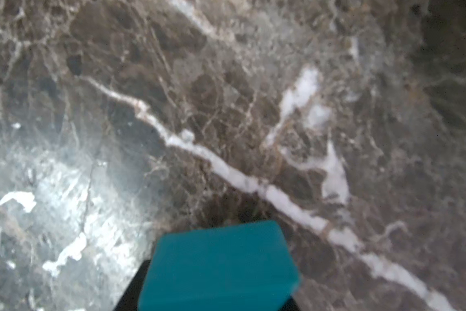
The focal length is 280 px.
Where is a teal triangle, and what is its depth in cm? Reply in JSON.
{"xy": [220, 283], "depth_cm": 6.9}
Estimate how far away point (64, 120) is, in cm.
9.3
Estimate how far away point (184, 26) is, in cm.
8.8
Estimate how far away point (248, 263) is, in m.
0.075
